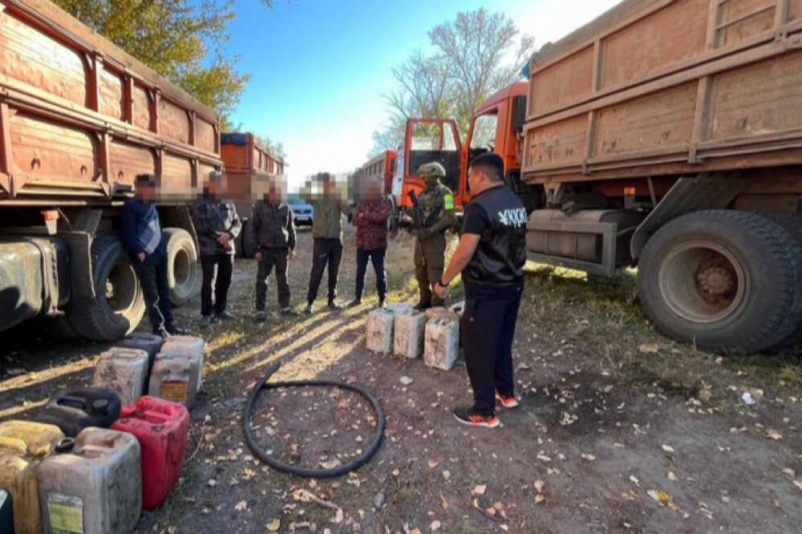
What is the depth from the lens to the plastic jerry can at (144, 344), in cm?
315.2
